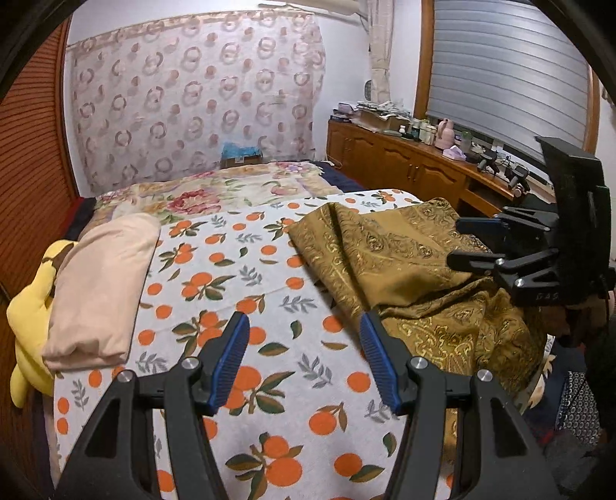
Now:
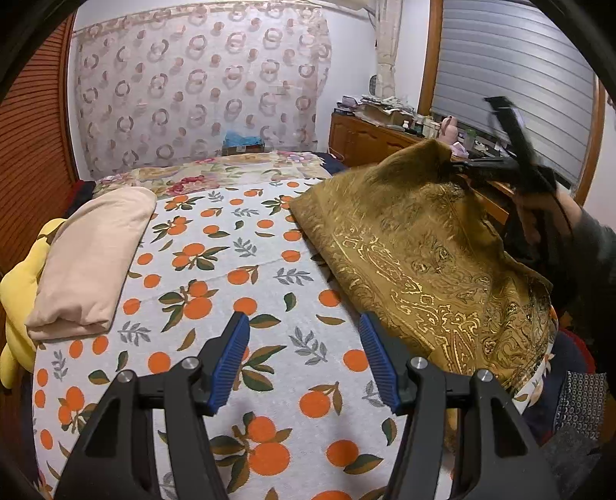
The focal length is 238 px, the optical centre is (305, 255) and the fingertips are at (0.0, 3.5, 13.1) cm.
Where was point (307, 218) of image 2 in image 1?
[306, 248]
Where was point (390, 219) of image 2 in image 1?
[385, 245]
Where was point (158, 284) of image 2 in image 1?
[170, 314]
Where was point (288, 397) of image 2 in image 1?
[298, 418]
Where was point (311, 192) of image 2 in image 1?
[308, 222]
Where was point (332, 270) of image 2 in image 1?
[334, 298]
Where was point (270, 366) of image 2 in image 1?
[280, 390]
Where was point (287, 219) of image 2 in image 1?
[289, 244]
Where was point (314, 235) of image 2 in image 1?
[314, 265]
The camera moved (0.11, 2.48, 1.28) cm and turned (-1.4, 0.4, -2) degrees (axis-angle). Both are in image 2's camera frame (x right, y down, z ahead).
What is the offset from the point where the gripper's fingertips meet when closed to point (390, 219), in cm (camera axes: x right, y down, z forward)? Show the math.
Match in image 1: (385, 245)
Lens distortion: too large to triangulate
Depth by eye ≈ 28.0 cm
Right of the camera ≈ 10.6 cm
Down from the camera ≈ -4.5 cm
From the fingertips = (right, down, depth) − fingertips = (10.6, -4.5, 28.0) − (0.0, 3.5, 13.1) = (10.6, -8.0, 14.9) cm
Would the fingertips close on that exact spot? no
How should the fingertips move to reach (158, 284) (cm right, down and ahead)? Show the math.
Match in image 1: (170, 314)
Lens distortion: too large to triangulate
Depth by eye ≈ 21.1 cm
Right of the camera ≈ -15.2 cm
Down from the camera ≈ 3.0 cm
From the fingertips = (right, down, depth) − fingertips = (-15.2, 3.0, 21.1) − (0.0, 3.5, 13.1) = (-15.2, -0.5, 8.0) cm
Would the fingertips close on that exact spot? no
